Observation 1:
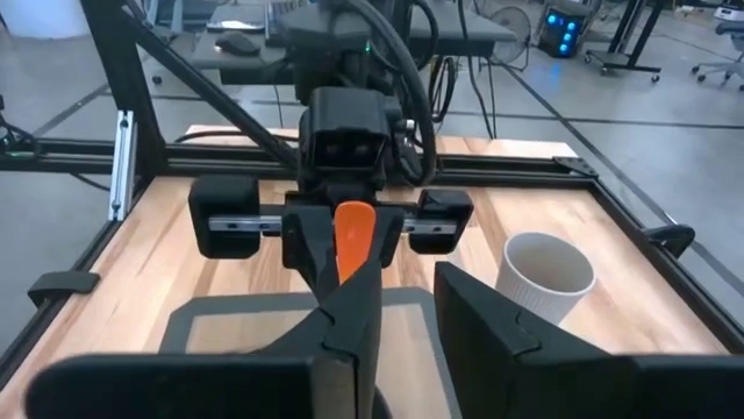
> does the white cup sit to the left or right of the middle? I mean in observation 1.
right
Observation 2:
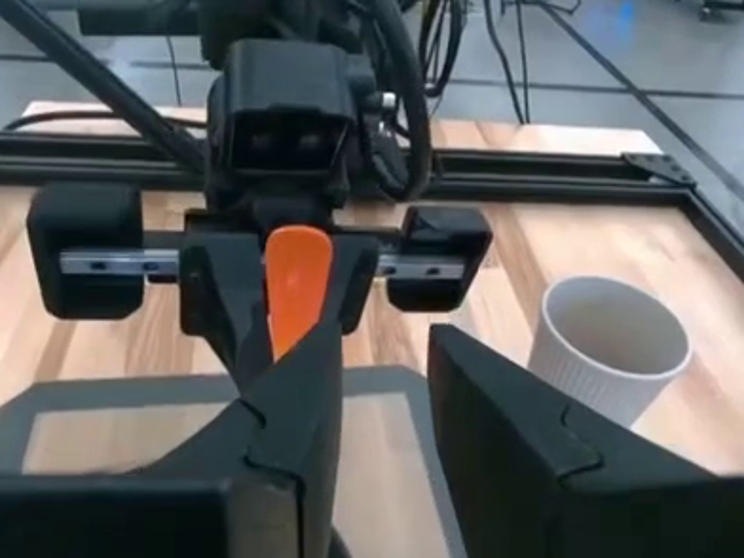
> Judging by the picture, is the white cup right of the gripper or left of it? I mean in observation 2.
right
